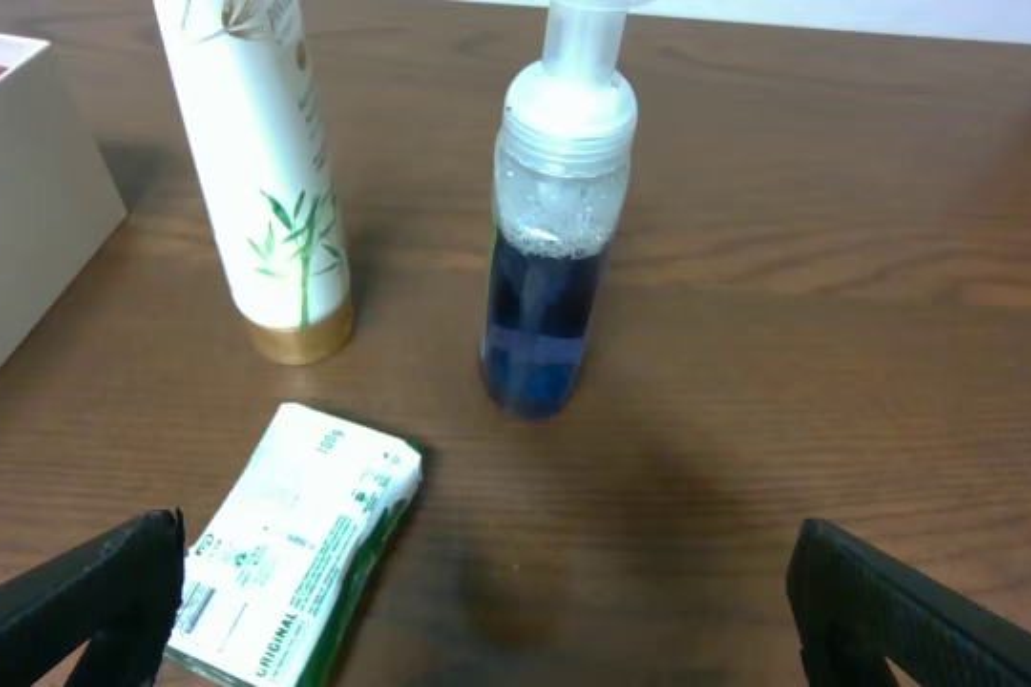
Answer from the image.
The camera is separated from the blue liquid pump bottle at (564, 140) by 17.9 cm.
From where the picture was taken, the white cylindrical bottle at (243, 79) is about 17.4 cm away.
